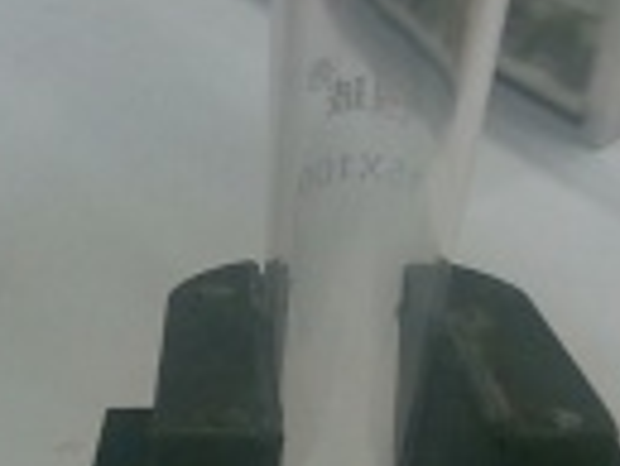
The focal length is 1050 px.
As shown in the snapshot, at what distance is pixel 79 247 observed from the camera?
27.4cm

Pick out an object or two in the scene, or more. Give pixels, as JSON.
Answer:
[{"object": "uncapped clear glass test tube", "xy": [367, 151]}]

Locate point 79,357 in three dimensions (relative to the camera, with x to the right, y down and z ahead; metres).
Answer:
(-0.055, 0.030, 0.244)

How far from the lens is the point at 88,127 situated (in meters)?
0.317

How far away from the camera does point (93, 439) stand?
22.4 centimetres

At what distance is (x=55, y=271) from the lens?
268 mm

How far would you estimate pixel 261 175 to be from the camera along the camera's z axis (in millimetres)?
295

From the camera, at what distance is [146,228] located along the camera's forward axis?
0.280 meters

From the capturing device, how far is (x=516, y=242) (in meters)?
0.270

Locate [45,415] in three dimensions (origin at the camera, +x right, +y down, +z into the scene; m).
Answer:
(-0.060, 0.041, 0.230)

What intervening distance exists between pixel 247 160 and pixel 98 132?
48 mm

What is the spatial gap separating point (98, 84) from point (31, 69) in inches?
1.01

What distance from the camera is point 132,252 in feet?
0.894

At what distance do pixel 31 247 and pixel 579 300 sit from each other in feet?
0.460
